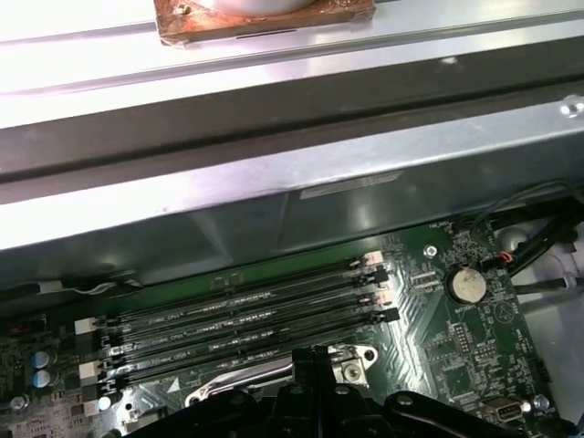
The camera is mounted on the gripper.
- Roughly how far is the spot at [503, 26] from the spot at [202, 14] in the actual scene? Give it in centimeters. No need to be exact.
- About 23 cm.
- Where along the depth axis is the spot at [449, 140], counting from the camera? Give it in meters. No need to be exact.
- Depth: 0.06 m.
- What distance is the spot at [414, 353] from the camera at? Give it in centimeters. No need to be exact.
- Maybe 20 cm.
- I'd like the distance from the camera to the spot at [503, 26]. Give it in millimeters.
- Around 279 mm.
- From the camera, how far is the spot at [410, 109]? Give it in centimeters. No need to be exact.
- I'd say 6 cm.
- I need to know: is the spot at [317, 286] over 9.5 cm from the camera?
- Yes
